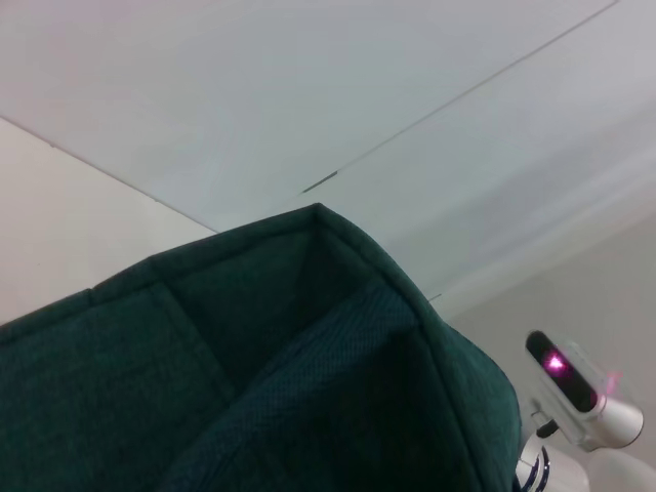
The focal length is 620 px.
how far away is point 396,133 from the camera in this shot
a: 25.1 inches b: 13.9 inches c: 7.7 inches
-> a
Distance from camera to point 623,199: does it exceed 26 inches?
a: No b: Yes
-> b
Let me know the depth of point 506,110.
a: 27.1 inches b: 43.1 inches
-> a
